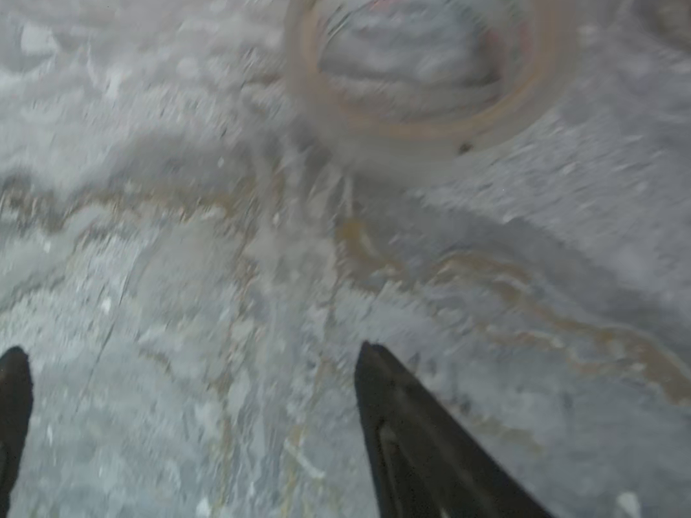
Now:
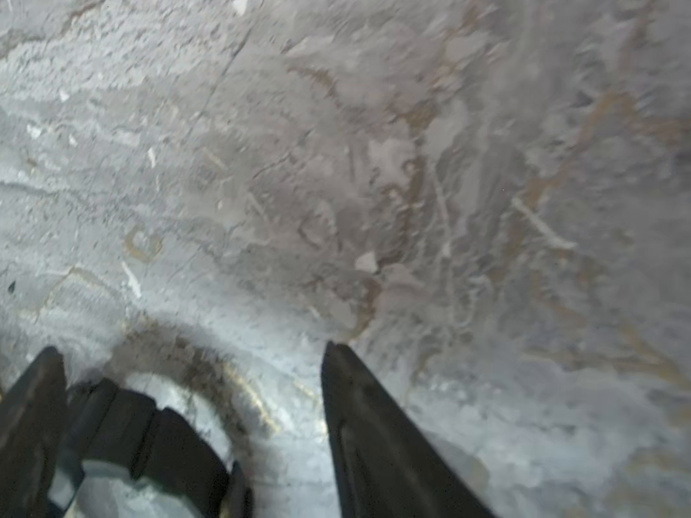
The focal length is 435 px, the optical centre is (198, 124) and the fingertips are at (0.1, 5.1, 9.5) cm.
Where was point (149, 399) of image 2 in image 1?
out of view
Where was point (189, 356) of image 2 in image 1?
out of view
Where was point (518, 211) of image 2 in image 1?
[289, 452]
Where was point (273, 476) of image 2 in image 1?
out of view
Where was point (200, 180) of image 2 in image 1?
[86, 451]
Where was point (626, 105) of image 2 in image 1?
[333, 366]
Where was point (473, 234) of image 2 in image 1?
[266, 474]
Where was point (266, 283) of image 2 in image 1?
out of view
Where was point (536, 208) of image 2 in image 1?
[298, 448]
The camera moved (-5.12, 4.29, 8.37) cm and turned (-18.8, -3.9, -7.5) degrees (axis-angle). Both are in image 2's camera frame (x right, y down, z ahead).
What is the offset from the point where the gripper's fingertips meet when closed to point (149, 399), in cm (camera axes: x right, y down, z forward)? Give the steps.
Same point in image 1: out of view, so can't triangulate
Depth ≈ 14.5 cm
Right of the camera ≈ -1.6 cm
Down from the camera ≈ 8.6 cm
From the fingertips = (right, down, depth) - fingertips = (-1.6, 8.6, 14.5) - (0.1, 5.1, 9.5) = (-1.7, 3.5, 5.0) cm
Between the fingers? no
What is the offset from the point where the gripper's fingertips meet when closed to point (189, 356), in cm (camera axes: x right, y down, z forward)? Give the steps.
Same point in image 1: out of view, so can't triangulate
Depth ≈ 15.1 cm
Right of the camera ≈ -0.3 cm
Down from the camera ≈ 7.5 cm
From the fingertips = (right, down, depth) - fingertips = (-0.3, 7.5, 15.1) - (0.1, 5.1, 9.5) = (-0.4, 2.4, 5.6) cm
Between the fingers? no
